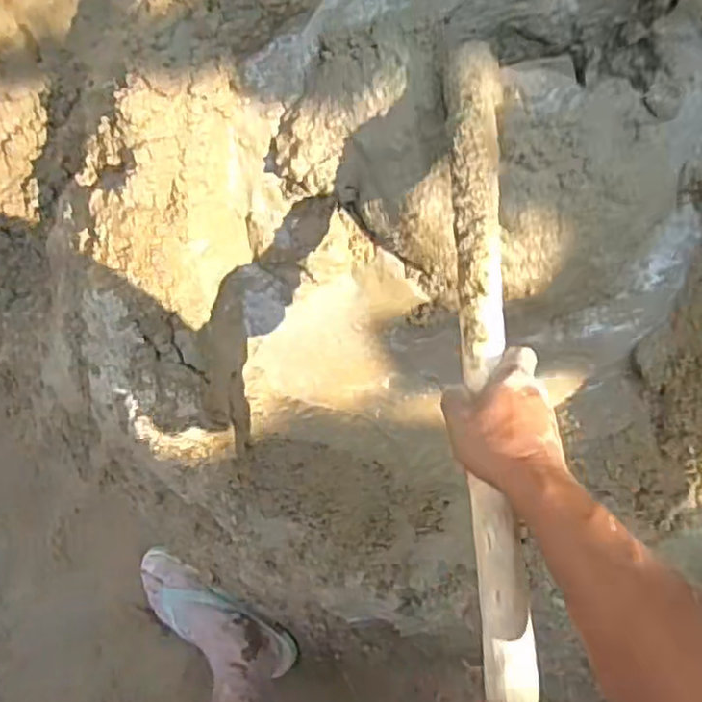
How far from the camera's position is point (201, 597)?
1.02m

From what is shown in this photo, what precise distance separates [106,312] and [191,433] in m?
0.17

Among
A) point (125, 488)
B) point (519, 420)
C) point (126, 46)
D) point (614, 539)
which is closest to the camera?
point (614, 539)

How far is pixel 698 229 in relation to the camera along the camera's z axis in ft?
2.71

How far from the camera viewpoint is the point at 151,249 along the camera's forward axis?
752mm

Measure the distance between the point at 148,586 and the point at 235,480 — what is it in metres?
0.39

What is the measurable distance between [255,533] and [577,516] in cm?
44.7

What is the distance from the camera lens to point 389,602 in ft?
2.65

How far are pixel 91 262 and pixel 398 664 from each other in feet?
2.39

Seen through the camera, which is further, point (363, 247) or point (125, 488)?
point (125, 488)

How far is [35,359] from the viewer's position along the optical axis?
99.2cm

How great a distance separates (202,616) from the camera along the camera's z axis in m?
1.03

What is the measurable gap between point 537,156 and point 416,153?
0.12 meters

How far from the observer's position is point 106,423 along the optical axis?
2.821ft

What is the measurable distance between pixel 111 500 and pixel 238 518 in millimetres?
356

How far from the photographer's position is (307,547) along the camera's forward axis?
78.5cm

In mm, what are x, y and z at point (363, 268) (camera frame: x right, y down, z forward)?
(11, -103, 869)

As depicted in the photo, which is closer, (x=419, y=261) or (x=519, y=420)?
(x=519, y=420)

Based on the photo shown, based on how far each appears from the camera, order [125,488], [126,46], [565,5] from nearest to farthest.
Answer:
1. [126,46]
2. [565,5]
3. [125,488]

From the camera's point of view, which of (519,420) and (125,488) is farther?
(125,488)

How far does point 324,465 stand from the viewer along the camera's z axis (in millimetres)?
857

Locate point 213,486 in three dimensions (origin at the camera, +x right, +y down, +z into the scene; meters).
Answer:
(-0.161, 0.156, 0.776)

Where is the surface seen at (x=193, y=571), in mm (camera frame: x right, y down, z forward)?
(-240, 333, 1011)
